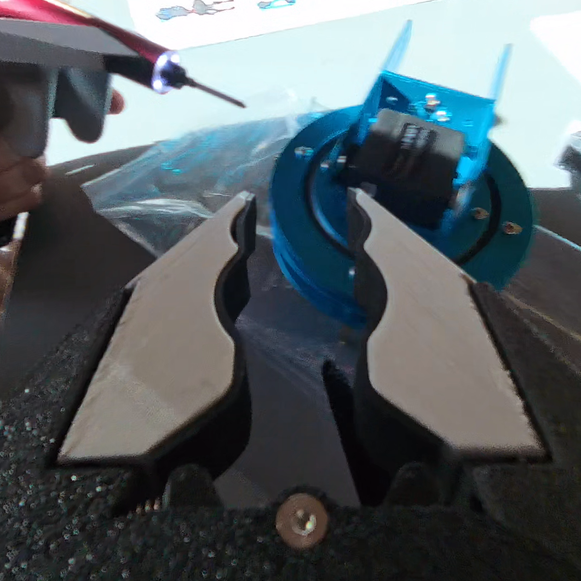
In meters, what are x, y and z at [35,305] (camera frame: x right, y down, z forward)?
(-0.142, 0.006, 0.258)

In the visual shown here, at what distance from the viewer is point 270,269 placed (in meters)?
0.26

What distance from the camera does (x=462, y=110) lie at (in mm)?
189

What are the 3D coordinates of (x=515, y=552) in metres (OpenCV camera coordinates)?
(0.025, 0.028, 0.052)

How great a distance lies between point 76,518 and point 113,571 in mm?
11

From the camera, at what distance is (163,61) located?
17.5 centimetres

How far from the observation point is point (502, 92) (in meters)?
0.33

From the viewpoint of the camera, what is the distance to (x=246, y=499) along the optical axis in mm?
213

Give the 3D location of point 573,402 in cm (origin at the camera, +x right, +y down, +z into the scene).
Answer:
(4.5, 1.7, 7.0)

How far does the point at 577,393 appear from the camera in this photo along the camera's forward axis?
0.07 metres

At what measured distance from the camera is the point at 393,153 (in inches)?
6.79

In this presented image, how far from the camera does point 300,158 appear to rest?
0.20 metres

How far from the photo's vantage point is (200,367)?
3.07 inches
